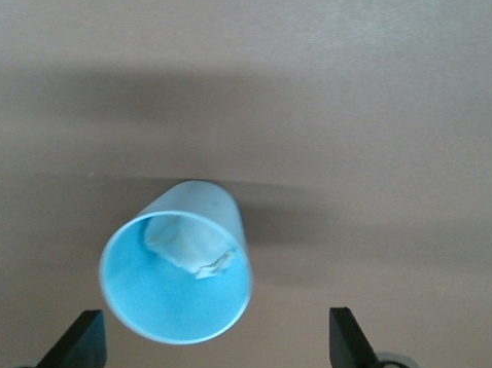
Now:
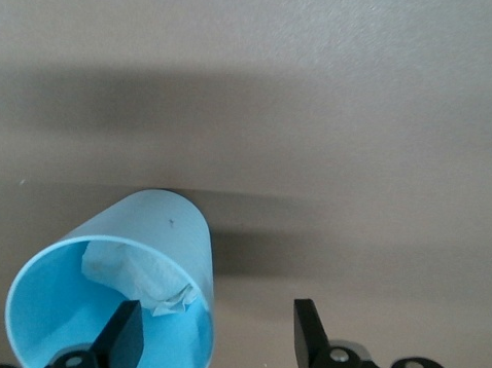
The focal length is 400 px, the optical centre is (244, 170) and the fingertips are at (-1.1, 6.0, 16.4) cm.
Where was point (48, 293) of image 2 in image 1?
[124, 259]
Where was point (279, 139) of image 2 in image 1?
[293, 136]
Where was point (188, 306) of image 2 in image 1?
[225, 270]
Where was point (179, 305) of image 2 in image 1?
[218, 270]
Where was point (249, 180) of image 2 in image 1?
[269, 171]
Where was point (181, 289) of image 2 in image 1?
[219, 257]
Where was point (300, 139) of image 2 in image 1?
[310, 135]
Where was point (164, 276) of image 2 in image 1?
[207, 247]
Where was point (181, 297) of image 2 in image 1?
[219, 263]
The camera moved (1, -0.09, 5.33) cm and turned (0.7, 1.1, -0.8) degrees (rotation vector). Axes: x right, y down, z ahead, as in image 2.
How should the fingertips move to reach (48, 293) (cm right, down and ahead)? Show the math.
Match in image 1: (124, 259)
Lens distortion: small
Corrected for the turn = (124, 259) rotated by (-0.7, -1.1, 0.8) degrees = (114, 263)
Disparity in x = 114 − 48 = 66 px
Pixels from centre = 114 − 244 = -130 px
Depth = (focal length × move right − pixels from centre × move ahead) ÷ disparity = (400 × 1 − (-130) × 5.33) ÷ 66 = (400 − (-692.9)) ÷ 66 = 1092.9 ÷ 66 = 16.6 cm
Right of the camera ≈ -8.2 cm
Down from the camera ≈ 5.2 cm
From the fingertips = (right, down, depth) − fingertips = (-8.2, 5.2, 16.6) − (-1.1, 6.0, 16.4) = (-7.1, -0.8, 0.2) cm
Between the fingers? no
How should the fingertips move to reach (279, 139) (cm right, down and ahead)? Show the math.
Match in image 1: (293, 136)
Lens distortion: small
Corrected for the turn = (293, 136) rotated by (-0.7, -1.1, 0.8) degrees = (286, 142)
Disparity in x = 286 − 279 = 7 px, too small to triangulate
Depth by eye ≈ 20.1 cm
Right of the camera = (x − centre x) × depth ÷ focal length = (279 − 244) × 20.1 ÷ 400 = 1.8 cm
Down from the camera = (y − centre y) × depth ÷ focal length = (139 − 170) × 20.1 ÷ 400 = -1.6 cm
From the fingertips = (right, down, depth) − fingertips = (1.8, -1.6, 20.1) − (-1.1, 6.0, 16.4) = (2.9, -7.6, 3.7) cm
Between the fingers? no
